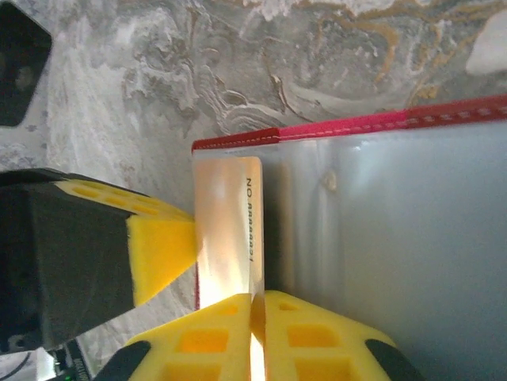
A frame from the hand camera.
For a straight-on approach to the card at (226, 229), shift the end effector 1.1 cm left and 1.2 cm up.
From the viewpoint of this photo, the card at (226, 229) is 11.0 cm away.
